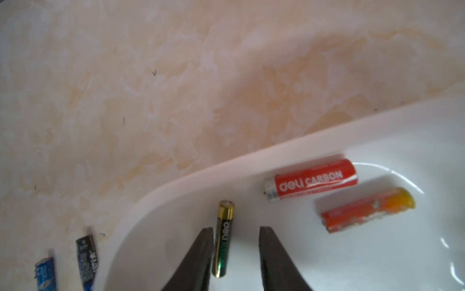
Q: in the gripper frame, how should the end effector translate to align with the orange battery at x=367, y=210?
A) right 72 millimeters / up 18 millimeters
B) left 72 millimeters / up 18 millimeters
A
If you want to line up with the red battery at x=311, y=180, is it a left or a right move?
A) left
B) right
B
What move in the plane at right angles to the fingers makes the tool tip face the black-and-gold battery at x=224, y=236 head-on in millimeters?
Left 7 millimeters / down 11 millimeters
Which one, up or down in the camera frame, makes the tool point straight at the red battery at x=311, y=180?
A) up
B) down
A
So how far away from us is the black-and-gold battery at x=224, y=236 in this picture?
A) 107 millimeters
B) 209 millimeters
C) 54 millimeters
A
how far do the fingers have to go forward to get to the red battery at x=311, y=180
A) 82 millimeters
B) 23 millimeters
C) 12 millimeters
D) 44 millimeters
C
